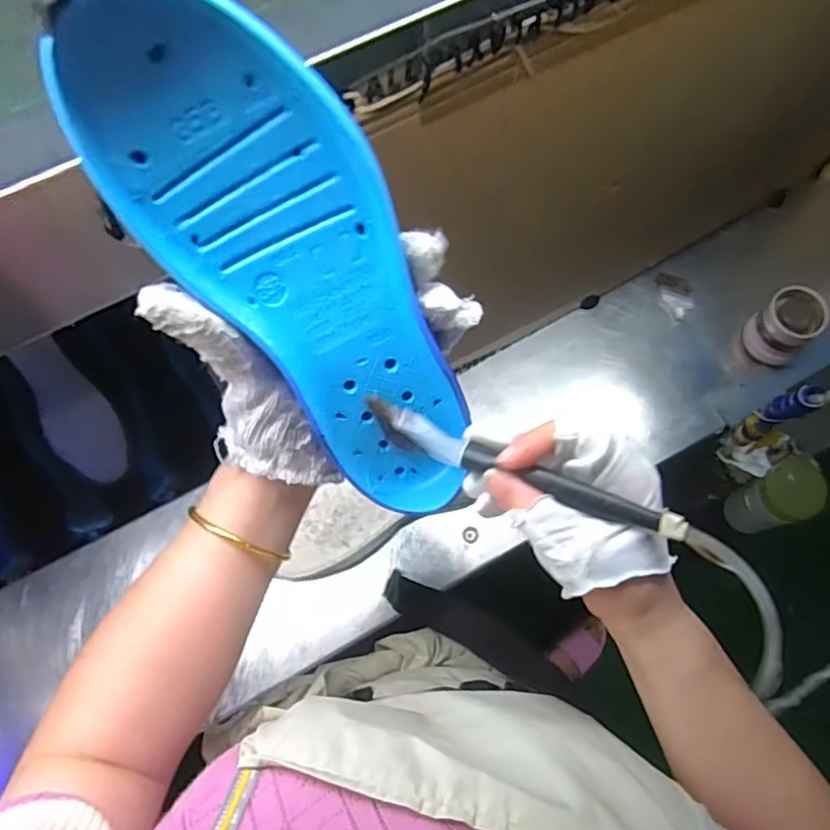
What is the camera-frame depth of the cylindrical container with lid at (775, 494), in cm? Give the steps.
Edges: (730, 526), (823, 473)
Real size across the view ≈ 14.0 cm
Size in pixels = √((823 - 730)² + (526 - 473)²) = 107 px
Focal length ≈ 600 px
Depth = focal length × real size / size in pixels = 600 × 14.0 / 107 = 78.5 cm
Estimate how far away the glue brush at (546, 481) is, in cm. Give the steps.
Edges: (375, 417), (686, 533)
Real size across the view ≈ 16.1 cm
Size in pixels = √((686 - 375)² + (533 - 417)²) = 332 px
Depth = focal length × real size / size in pixels = 600 × 16.1 / 332 = 29.1 cm
